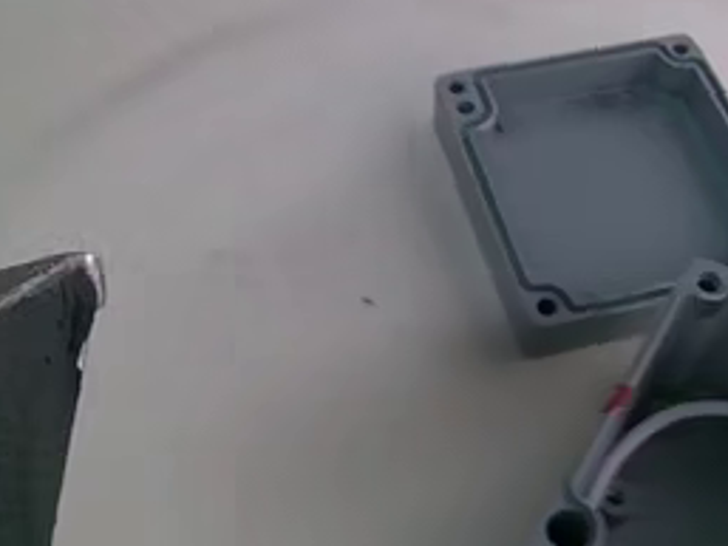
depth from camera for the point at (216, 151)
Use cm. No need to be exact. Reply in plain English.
The estimated depth of the point at (216, 151) from the camera is 28 cm.
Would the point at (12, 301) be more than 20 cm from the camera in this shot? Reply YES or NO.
NO
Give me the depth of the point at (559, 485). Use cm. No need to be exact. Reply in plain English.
From the viewpoint of this photo, the point at (559, 485) is 23 cm away.
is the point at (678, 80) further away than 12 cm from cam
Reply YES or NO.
YES
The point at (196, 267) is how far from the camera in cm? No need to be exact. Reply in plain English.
The depth of the point at (196, 267) is 26 cm.
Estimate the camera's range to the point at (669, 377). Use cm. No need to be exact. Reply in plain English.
In this image, the depth of the point at (669, 377) is roughly 22 cm.
